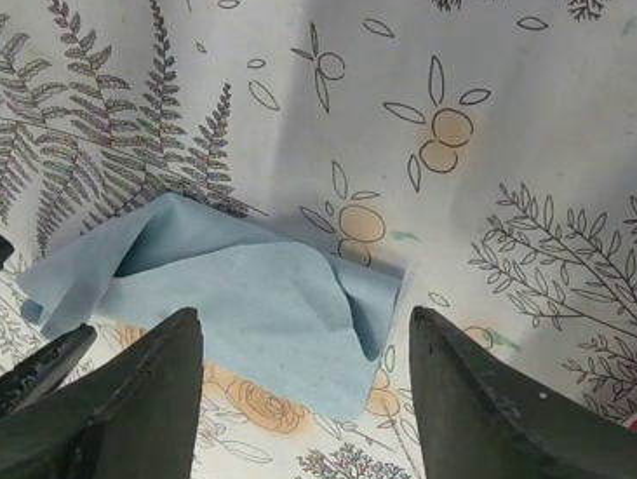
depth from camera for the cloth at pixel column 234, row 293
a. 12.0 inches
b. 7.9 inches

b

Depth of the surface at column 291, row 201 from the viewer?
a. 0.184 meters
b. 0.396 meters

a

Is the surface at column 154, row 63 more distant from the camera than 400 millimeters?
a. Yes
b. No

b

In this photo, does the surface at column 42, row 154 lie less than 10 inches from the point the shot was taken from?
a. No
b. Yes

b

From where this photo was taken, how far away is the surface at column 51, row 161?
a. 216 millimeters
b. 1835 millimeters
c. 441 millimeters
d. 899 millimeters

a

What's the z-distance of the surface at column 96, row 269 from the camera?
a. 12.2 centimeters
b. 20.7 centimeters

b

